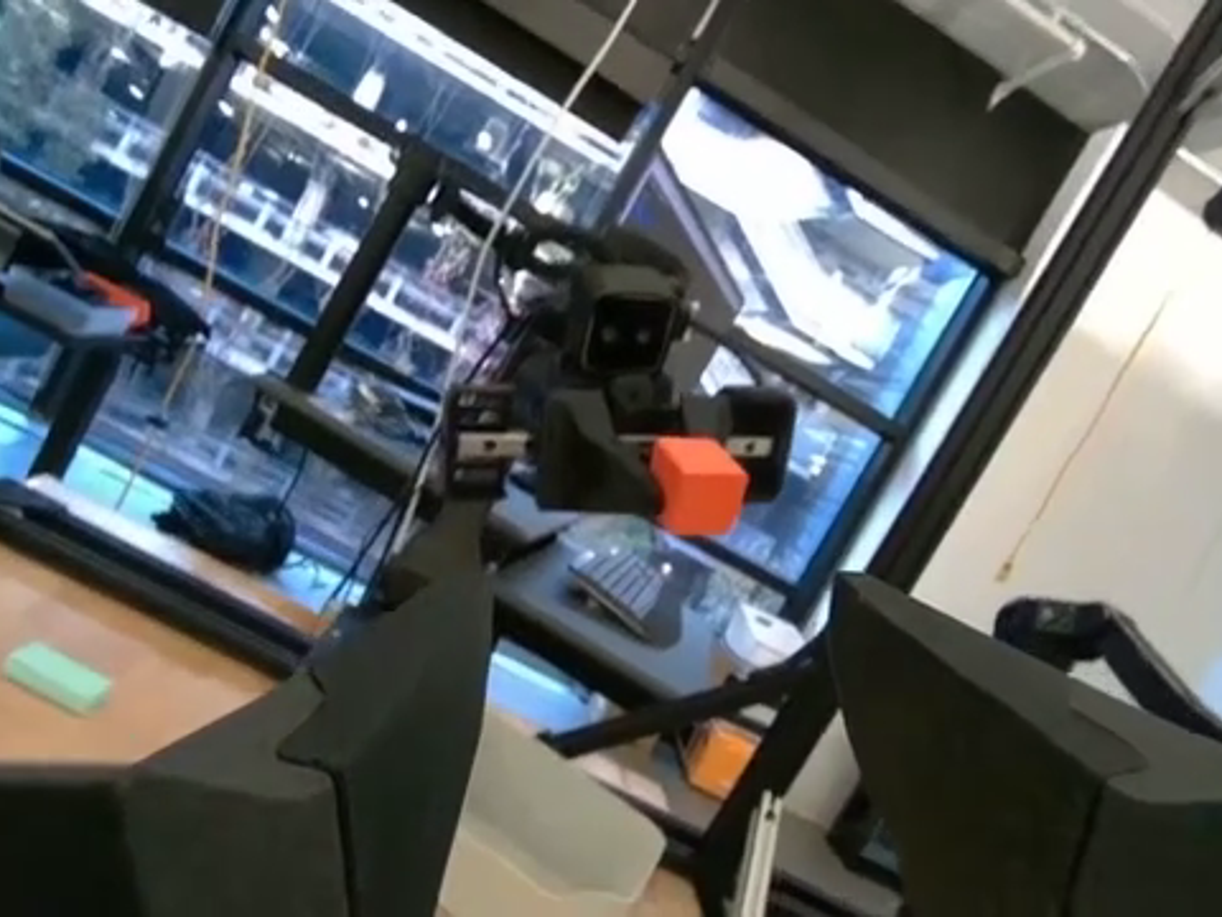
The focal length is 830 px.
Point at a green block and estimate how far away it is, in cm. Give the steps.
Pixel: (36, 666)
Opposite edges: (11, 654), (102, 700)
Span in pixels = √((102 - 11)² + (700 - 654)²) = 102 px
Actual span ≈ 6.9 cm
Depth = focal length × actual span / span in pixels = 830 × 6.9 / 102 = 56.1 cm
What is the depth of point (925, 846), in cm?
8.0
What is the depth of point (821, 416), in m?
3.726
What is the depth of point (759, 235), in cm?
357.3
